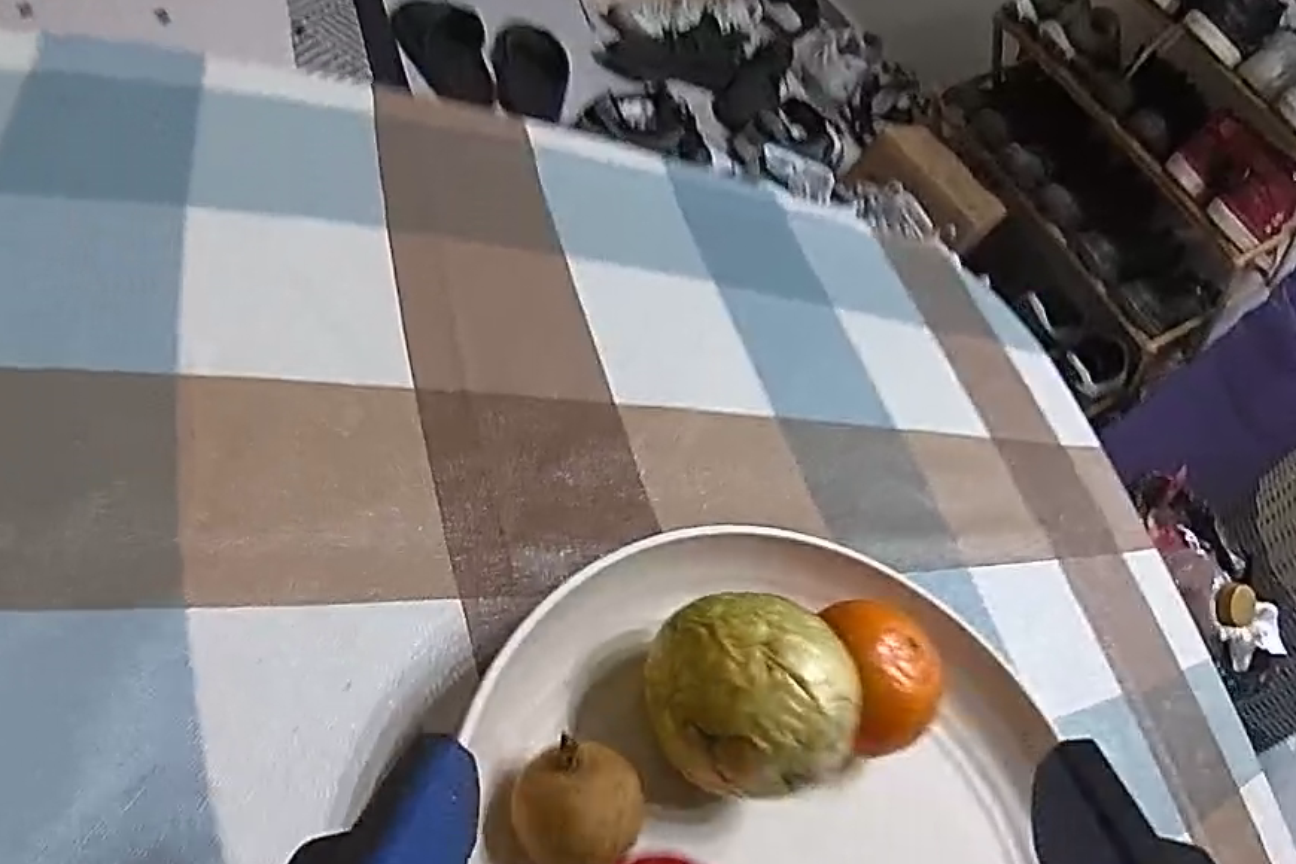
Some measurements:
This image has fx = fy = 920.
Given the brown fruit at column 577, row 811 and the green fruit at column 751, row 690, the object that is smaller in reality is the brown fruit.
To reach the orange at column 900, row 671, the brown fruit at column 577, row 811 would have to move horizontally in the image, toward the right.
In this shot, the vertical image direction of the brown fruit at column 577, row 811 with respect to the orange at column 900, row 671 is down.
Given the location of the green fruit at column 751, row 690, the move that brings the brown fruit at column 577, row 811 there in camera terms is 3.7 centimetres right, 2.3 centimetres up and 1.9 centimetres forward.
